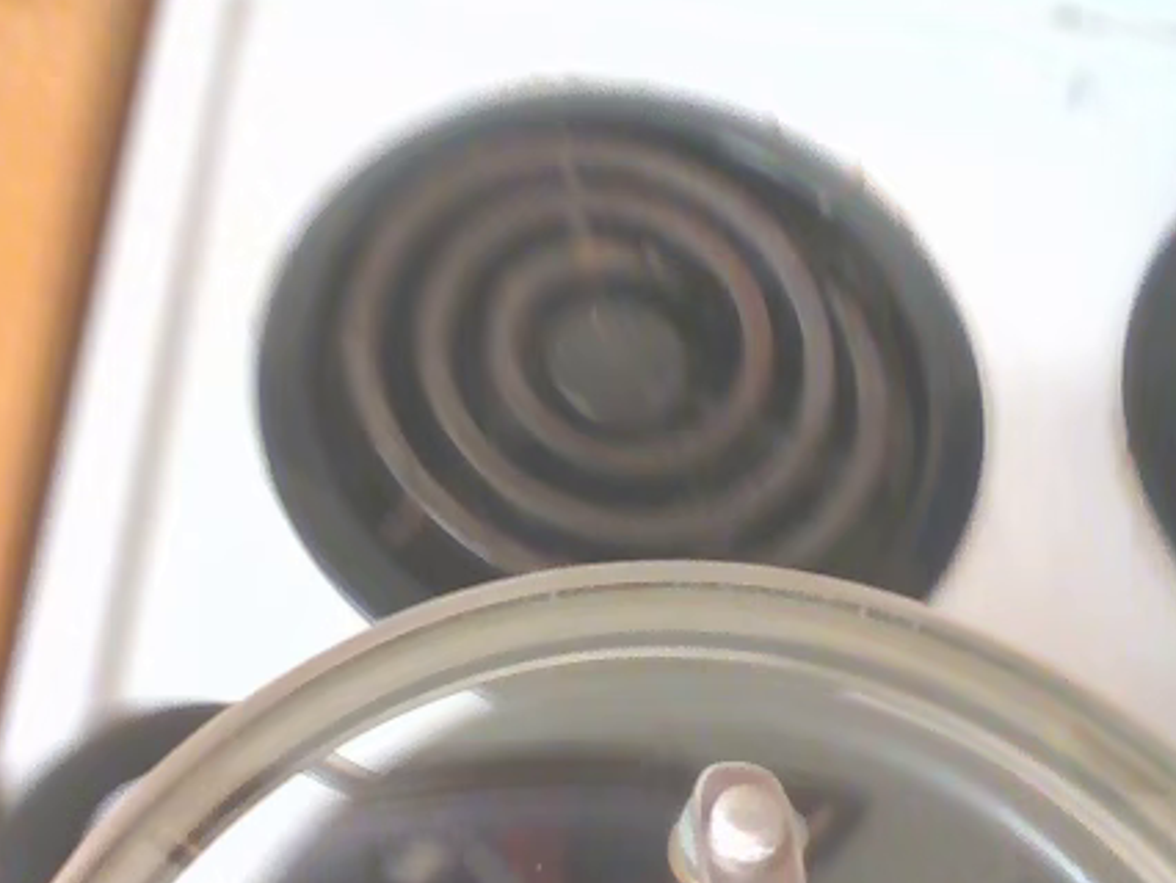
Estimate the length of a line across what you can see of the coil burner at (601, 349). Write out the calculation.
Actual span: about 18.0 cm
Edge pixels: (262, 362), (965, 337)
Span in pixels = sqrt((965 - 262)^2 + (362 - 337)^2) = 703 px
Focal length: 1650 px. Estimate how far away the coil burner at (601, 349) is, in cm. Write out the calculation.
Distance from the camera = focal length * actual span / span in pixels = 1650 * 18.0 / 703 = 42.2 cm
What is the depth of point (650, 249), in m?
0.43
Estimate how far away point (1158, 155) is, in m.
0.47
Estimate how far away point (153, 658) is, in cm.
38.2
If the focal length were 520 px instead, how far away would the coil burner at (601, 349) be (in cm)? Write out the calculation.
Distance from the camera = focal length * actual span / span in pixels = 520 * 18.0 / 703 = 13.3 cm
